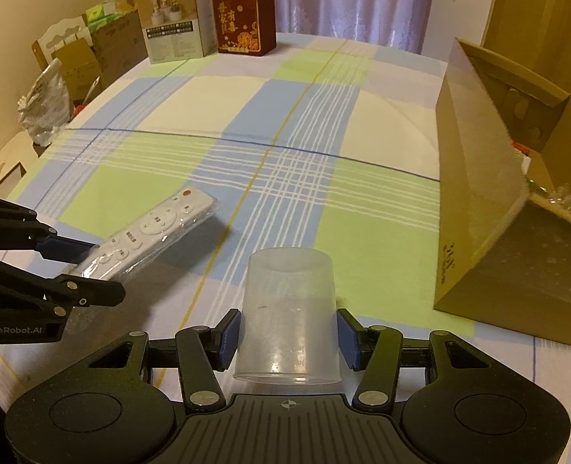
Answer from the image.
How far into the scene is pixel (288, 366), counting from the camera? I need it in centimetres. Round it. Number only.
11

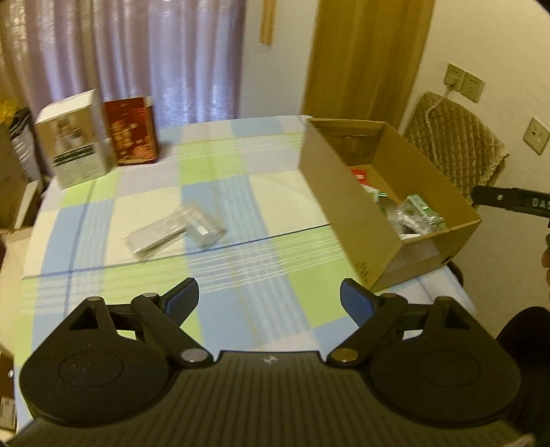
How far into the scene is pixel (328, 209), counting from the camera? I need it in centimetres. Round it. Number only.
47

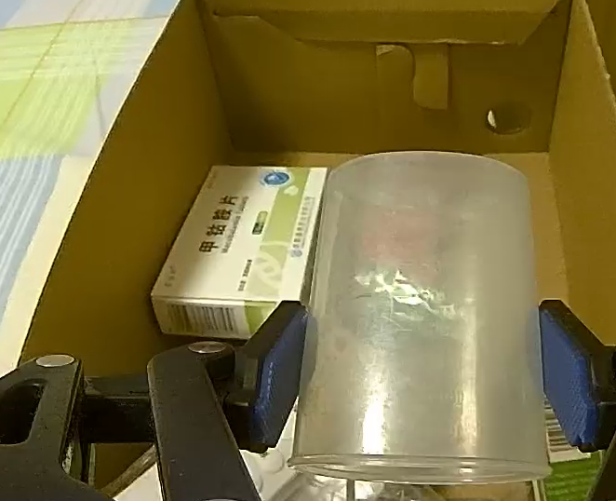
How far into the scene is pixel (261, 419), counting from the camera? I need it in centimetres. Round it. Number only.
10

